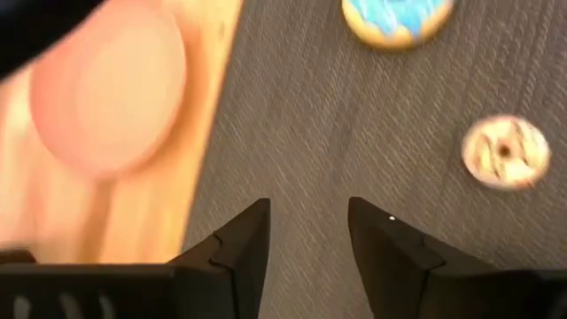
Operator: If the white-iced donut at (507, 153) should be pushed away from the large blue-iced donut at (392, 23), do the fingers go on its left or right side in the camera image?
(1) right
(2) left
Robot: 2
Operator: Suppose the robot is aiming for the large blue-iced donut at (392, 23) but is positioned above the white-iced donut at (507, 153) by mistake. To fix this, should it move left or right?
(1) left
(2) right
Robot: 1
